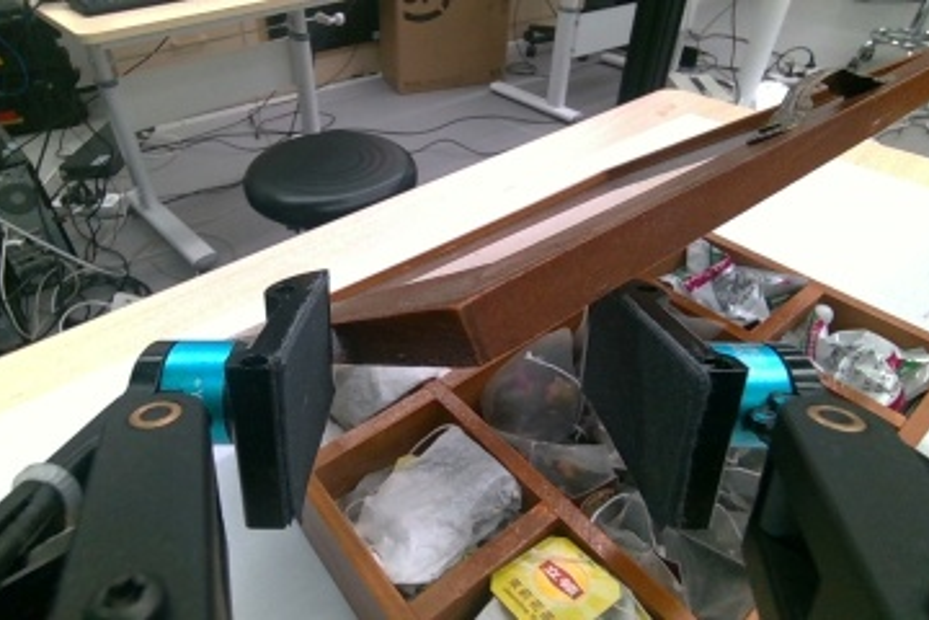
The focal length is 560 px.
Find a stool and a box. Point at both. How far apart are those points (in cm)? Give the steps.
Stool: at (329, 174), depth ≈ 98.7 cm
Box: at (442, 34), depth ≈ 244.2 cm
Gap in the image plane ≈ 100.5 cm
Depth gap = 244.2 - 98.7 = 145.5 cm
Straight-line distance = √(gap in the image plane² + depth gap²) = √(100.5² + 145.5²) = 176.8 cm
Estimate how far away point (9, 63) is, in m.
2.140
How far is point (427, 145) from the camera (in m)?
2.122
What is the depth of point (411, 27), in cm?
238.0
